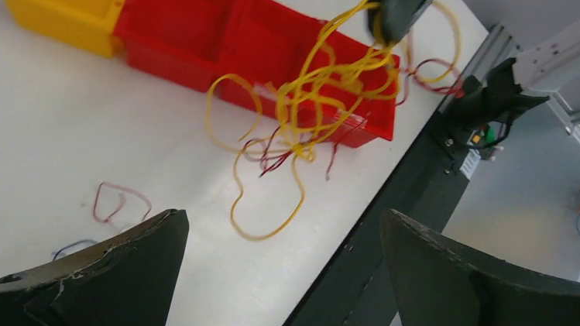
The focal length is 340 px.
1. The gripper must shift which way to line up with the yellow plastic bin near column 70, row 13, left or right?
Left
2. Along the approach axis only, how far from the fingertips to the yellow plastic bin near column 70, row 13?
260mm
